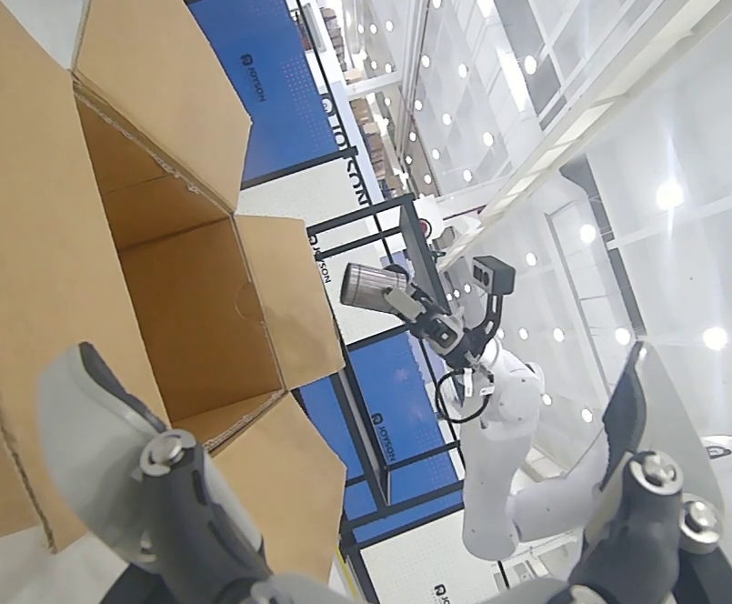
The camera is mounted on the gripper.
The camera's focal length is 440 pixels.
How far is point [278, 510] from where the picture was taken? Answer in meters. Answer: 0.30
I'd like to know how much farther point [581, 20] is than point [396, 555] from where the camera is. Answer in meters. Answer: 1.43
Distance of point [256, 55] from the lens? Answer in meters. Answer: 3.47
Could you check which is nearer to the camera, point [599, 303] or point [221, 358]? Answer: point [221, 358]
